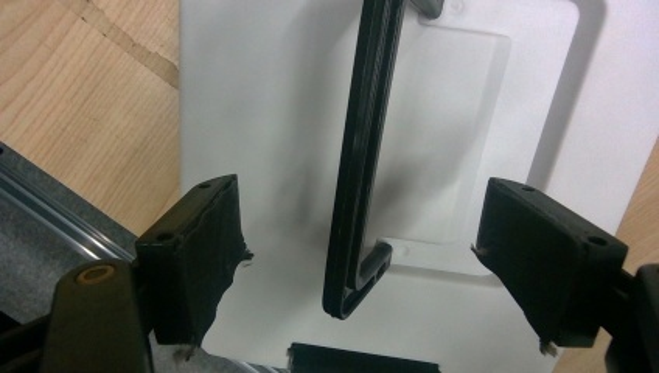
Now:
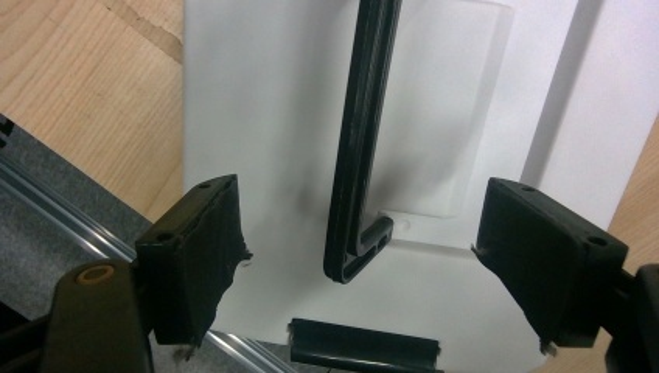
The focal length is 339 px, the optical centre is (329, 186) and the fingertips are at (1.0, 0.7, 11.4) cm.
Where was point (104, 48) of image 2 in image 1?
[100, 74]
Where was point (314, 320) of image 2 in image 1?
[316, 345]
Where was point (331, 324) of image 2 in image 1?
[334, 348]
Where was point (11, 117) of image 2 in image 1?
[7, 142]
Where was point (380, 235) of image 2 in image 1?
[378, 264]
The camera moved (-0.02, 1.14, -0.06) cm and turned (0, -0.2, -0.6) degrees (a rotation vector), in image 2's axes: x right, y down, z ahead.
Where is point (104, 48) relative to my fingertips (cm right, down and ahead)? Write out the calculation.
Same point in image 1: (100, 74)
Lens distortion: small
Corrected for the turn = (100, 74) rotated by (0, 0.2, 0.6) degrees = (103, 72)
Parallax in y = 72 − 48 = 24 px
Pixels from centre = 72 − 186 = -114 px
Depth = (focal length × move down − pixels from centre × move ahead) / parallax = (339 × 1.14 − (-114) × (-0.06)) / 24 = (386.46 − 6.84) / 24 = 379.62 / 24 = 15.8 cm
Right of the camera = (x − centre x) × depth / focal length = (104 − 329) × 15.8 / 339 = -10.5 cm
Down from the camera = (y − centre y) × depth / focal length = (48 − 186) × 15.8 / 339 = -6.4 cm
From the fingertips = (right, down, depth) − fingertips = (-10.5, -6.4, 15.8) − (1.0, 0.7, 11.4) = (-11.5, -7.1, 4.4) cm
Would closing now pinch that exact spot? no
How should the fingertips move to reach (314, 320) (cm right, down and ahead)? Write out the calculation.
Same point in image 1: (316, 345)
Lens distortion: small
Corrected for the turn = (316, 345) rotated by (0, 0.2, 0.6) degrees = (316, 345)
Parallax in y = 345 − 320 = 25 px
Pixels from centre = 345 − 186 = 159 px
Depth = (focal length × move down − pixels from centre × move ahead) / parallax = (339 × 1.14 − 159 × (-0.06)) / 25 = (386.46 − (-9.54)) / 25 = 396 / 25 = 15.8 cm
Right of the camera = (x − centre x) × depth / focal length = (314 − 329) × 15.8 / 339 = -0.7 cm
Down from the camera = (y − centre y) × depth / focal length = (320 − 186) × 15.8 / 339 = 6.2 cm
From the fingertips = (right, down, depth) − fingertips = (-0.7, 6.2, 15.8) − (1.0, 0.7, 11.4) = (-1.7, 5.5, 4.4) cm
Would closing now pinch that exact spot? no
